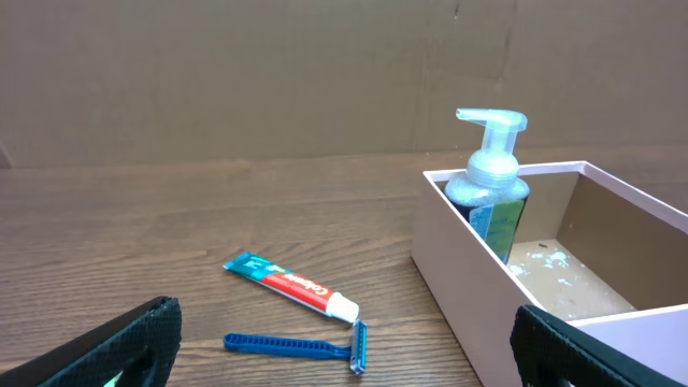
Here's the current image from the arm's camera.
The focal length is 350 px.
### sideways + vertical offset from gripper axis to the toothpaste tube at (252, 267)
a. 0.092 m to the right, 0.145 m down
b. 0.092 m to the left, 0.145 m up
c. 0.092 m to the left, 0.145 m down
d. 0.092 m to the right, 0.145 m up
c. 0.092 m to the left, 0.145 m down

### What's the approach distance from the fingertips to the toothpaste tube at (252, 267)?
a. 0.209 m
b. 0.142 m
a. 0.209 m

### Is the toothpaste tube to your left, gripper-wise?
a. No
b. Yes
b. Yes

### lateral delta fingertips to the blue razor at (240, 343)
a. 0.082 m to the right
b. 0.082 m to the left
b. 0.082 m to the left

